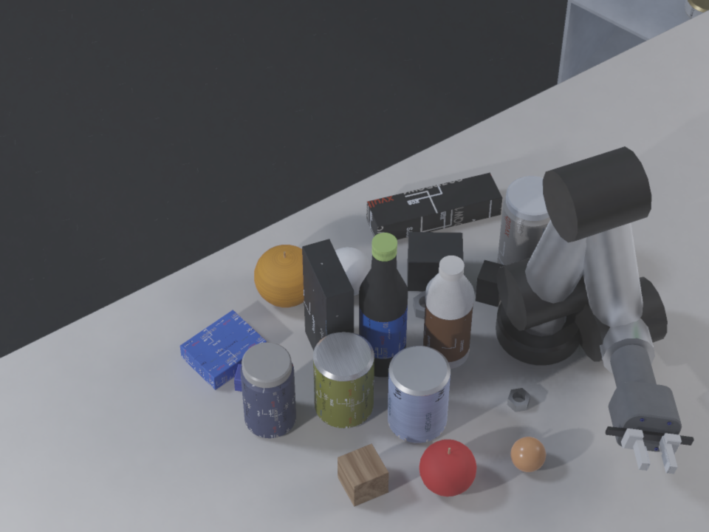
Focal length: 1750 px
Operator: Estimate the distance that separates the surface at <419, 273> and the block at <362, 474>. Use feet.
Robot: Approximately 1 foot
Operator: Estimate the distance that separates the box at <326, 292> and the surface at <706, 143>. Use feet.
Robot: Approximately 2 feet
Operator: Estimate the distance that separates the can at <343, 380> and the surface at <171, 265>. Use feet.
Robot: Approximately 5 feet
Operator: Estimate the distance that separates the surface at <355, 479> and the surface at <185, 357>. Use feet.
Robot: Approximately 1 foot
Operator: Estimate the camera's range to the block at <362, 474>. Use feet.
Robot: Approximately 7 feet
Operator: what is distance of the box at <326, 292> to the camera
Use feet.
Robot: Approximately 7 feet
